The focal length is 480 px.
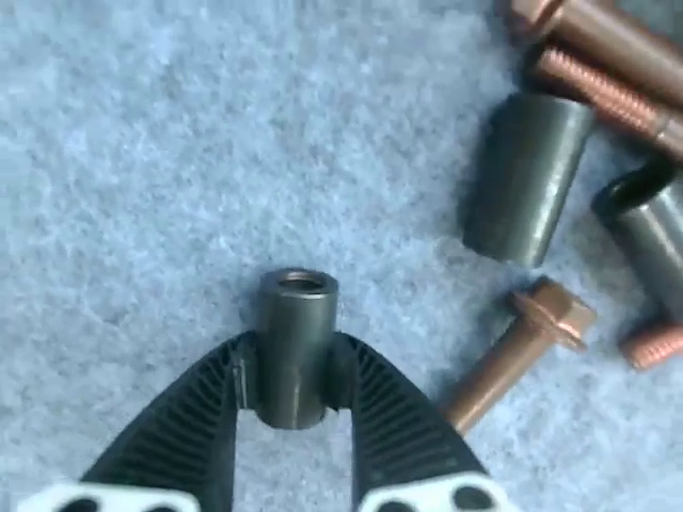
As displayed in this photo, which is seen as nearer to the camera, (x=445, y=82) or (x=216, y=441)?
(x=216, y=441)

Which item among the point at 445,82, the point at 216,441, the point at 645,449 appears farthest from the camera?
the point at 645,449

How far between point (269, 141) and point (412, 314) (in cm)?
5.5

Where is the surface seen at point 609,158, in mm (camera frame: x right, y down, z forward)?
(61, -23, 113)

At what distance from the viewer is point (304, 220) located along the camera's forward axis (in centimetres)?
11.7

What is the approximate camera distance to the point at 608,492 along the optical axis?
13.5 centimetres

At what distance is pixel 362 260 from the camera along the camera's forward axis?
0.392ft

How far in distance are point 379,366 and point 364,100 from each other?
61 mm

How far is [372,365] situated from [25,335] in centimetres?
9.2

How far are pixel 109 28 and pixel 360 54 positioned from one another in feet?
0.183

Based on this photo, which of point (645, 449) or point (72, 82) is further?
point (645, 449)

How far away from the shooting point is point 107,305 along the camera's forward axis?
0.124 metres

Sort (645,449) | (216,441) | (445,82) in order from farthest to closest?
(645,449)
(445,82)
(216,441)

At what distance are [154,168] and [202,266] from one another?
0.026 m

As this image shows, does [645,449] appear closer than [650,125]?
No

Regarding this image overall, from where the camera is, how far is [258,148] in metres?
0.113

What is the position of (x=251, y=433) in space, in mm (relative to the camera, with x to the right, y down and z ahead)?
(-27, 49, 133)

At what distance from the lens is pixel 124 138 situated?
0.113 m

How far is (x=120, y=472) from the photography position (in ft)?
0.262

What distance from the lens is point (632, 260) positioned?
4.43 inches

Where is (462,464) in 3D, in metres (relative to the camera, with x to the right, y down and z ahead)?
(0.020, 0.036, 0.084)

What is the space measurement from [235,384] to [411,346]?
45 millimetres

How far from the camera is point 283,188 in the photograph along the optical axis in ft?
0.378
